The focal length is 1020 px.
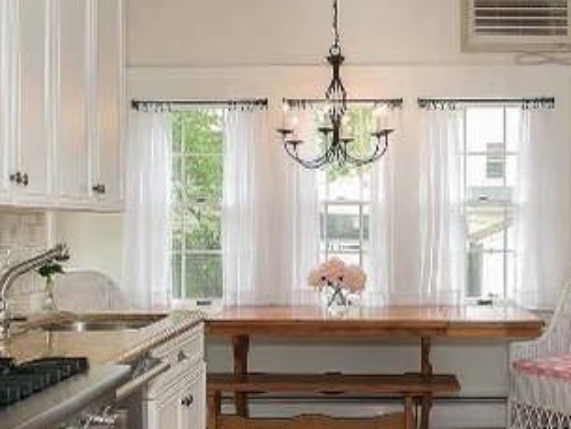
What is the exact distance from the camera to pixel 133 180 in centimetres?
585

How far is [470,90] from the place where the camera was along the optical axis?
18.1 ft

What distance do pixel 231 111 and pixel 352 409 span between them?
1.79m

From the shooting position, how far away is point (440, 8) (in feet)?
18.4

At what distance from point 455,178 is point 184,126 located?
1573mm

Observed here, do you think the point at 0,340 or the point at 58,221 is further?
the point at 58,221

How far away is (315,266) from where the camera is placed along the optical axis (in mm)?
5640

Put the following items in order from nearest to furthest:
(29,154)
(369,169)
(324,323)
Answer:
(29,154), (324,323), (369,169)

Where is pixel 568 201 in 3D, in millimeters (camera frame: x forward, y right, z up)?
(5487, 1554, 73)

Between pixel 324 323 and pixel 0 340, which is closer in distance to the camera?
pixel 0 340

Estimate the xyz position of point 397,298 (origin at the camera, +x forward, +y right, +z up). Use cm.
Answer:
(557, 62, -46)

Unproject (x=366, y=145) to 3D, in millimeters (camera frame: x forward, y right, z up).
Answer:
(5626, 449, 384)

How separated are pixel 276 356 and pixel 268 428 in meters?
0.95

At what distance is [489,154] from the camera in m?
5.61

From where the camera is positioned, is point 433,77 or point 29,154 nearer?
point 29,154

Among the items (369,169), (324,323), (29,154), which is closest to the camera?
(29,154)

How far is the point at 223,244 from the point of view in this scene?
575cm

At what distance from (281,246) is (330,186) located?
0.43m

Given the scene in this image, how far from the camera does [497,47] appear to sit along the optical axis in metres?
5.53

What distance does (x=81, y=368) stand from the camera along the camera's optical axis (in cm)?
238

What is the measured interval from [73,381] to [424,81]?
3673mm

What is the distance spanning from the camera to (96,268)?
5.95 meters

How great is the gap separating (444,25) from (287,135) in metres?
1.07
